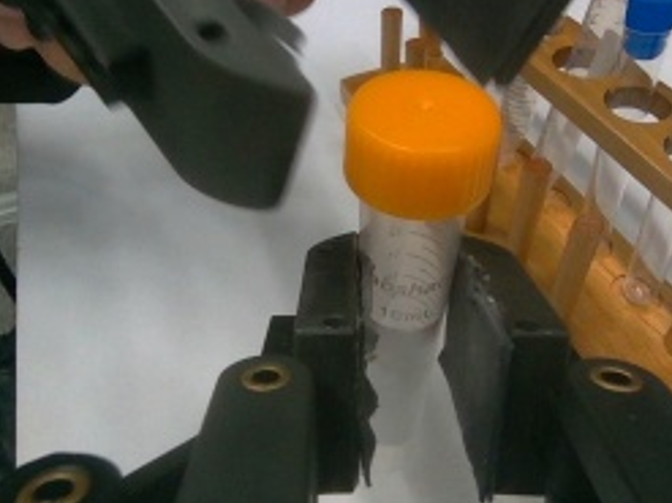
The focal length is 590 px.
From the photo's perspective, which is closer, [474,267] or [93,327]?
[474,267]

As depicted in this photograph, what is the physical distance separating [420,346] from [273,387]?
0.114ft

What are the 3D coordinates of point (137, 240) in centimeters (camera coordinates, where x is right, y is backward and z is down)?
(-9.7, -29.1, -0.5)

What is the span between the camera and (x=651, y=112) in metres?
0.210

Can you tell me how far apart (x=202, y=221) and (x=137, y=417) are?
106 millimetres

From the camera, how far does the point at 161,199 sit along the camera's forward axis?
1.017 feet

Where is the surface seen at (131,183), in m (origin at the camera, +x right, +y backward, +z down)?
(-0.109, -0.320, -0.037)

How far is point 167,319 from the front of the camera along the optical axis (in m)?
0.257

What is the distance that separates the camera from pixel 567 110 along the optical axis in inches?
8.29

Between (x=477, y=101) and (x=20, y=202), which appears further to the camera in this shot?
(x=20, y=202)

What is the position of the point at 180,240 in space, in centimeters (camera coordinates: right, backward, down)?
(-7.5, -28.9, -0.5)

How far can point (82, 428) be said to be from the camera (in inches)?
8.87

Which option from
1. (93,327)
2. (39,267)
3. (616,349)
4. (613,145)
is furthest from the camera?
(39,267)

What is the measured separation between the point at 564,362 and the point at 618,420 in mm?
12

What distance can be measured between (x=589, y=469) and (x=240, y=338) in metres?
0.199

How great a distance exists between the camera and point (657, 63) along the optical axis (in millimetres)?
192

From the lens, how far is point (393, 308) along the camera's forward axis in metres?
0.087

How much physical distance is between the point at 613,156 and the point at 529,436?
0.148m

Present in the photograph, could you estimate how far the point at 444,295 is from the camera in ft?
0.285

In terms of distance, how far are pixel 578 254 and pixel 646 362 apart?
0.057 metres

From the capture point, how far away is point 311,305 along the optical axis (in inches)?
3.05

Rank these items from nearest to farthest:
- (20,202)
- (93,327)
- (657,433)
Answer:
(657,433) → (93,327) → (20,202)
